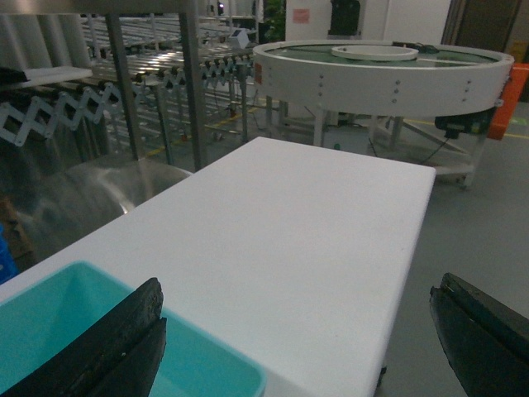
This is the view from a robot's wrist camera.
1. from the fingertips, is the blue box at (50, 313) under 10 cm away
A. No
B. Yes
A
